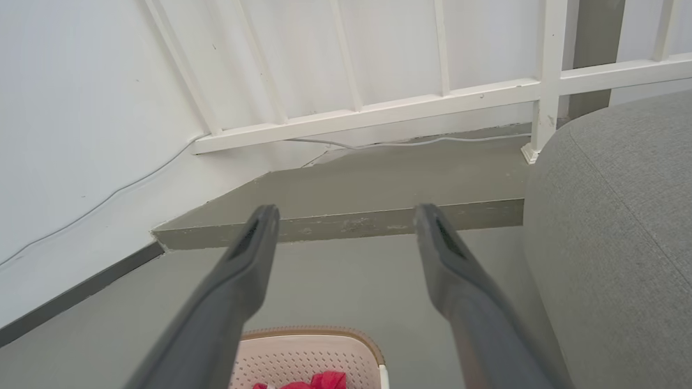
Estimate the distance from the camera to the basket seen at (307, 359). 49.4 centimeters
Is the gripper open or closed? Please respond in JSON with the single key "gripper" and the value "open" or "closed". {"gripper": "open"}
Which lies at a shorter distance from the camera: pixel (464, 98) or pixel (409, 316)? Pixel (409, 316)
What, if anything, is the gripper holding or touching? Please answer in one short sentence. The gripper is not holding anything.
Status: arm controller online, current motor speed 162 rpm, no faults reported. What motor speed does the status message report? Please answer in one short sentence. The reported motor speed is 162 rpm.
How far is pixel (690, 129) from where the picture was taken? 30.4 centimeters
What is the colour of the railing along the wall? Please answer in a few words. White or off-white.
